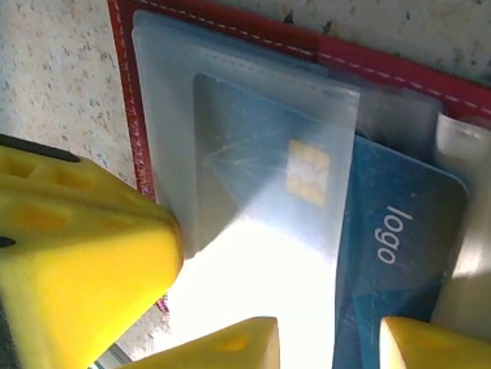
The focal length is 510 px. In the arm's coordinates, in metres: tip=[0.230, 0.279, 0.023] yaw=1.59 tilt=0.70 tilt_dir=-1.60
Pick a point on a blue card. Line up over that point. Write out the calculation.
Blue card: pixel (397, 224)
Going straight down, the gripper lands at: (348, 326)
Error right in the picture ≈ 0.009 m
Error up in the picture ≈ 0.027 m
Picture right, in the arm's axes = (cos(yaw), sin(yaw)) = (cos(1.59), sin(1.59)) = (-0.019, 1.000)
Picture up, in the arm's axes = (-sin(yaw), cos(yaw)) = (-1.000, -0.019)
Move = error right * picture right + error up * picture up = 0.009 * (-0.019, 1.000) + 0.027 * (-1.000, -0.019) = (-0.027, 0.008) m
Target = tip + move = (0.230, 0.279) + (-0.027, 0.008) = (0.203, 0.287) m
Distance to move = sqrt((-0.027)^2 + 0.008^2) = 0.028 m
Already lined up (within 0.02 m)? 0.028 >= 0.02, so no
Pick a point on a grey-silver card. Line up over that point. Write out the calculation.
Grey-silver card: pixel (275, 161)
Going straight down, the gripper lands at: (348, 326)
Error right in the picture ≈ -0.016 m
Error up in the picture ≈ 0.030 m
Picture right, in the arm's axes = (cos(yaw), sin(yaw)) = (cos(1.59), sin(1.59)) = (-0.019, 1.000)
Picture up, in the arm's axes = (-sin(yaw), cos(yaw)) = (-1.000, -0.019)
Move = error right * picture right + error up * picture up = -0.016 * (-0.019, 1.000) + 0.030 * (-1.000, -0.019) = (-0.030, -0.017) m
Target = tip + move = (0.230, 0.279) + (-0.030, -0.017) = (0.200, 0.262) m
Distance to move = sqrt((-0.030)^2 + (-0.017)^2) = 0.034 m
Already lined up (within 0.02 m)? 0.034 >= 0.02, so no
